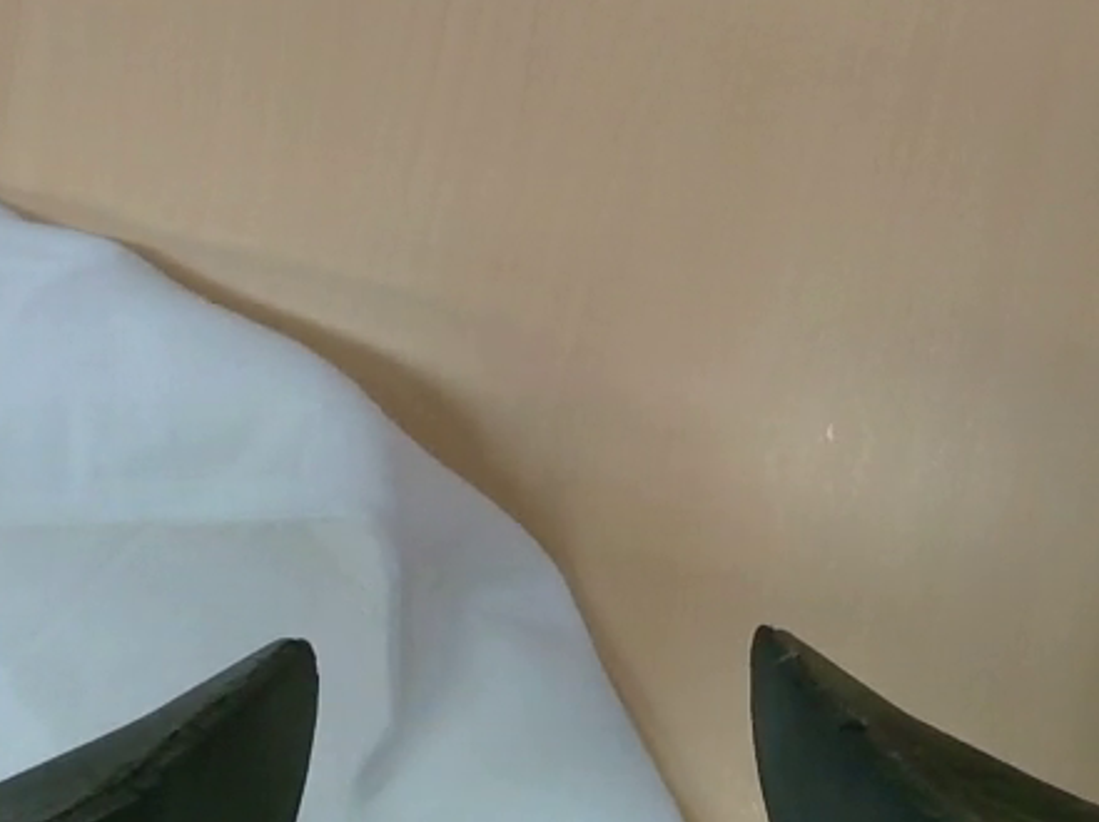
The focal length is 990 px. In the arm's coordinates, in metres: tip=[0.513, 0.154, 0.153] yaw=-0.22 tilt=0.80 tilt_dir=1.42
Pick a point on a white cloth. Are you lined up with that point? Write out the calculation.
White cloth: pixel (58, 486)
Going straight down, the gripper lands at: (581, 570)
Offset right in the image ≈ -0.141 m
Offset up in the image ≈ 0.024 m
Image right, in the arm's axes = (cos(yaw), sin(yaw)) = (cos(-0.22), sin(-0.22)) = (0.976, -0.218)
Image up, in the arm's axes = (-sin(yaw), cos(yaw)) = (0.218, 0.976)
Move = offset right × image right + offset up × image up = -0.141 × (0.976, -0.218) + 0.024 × (0.218, 0.976) = (-0.132, 0.054) m
New position = tip + move = (0.513, 0.154) + (-0.132, 0.054) = (0.381, 0.208) m
Distance to move = √((-0.132)² + 0.054²) = 0.143 m
Lined up (within 0.02 m)? 0.143 ≥ 0.02, so no
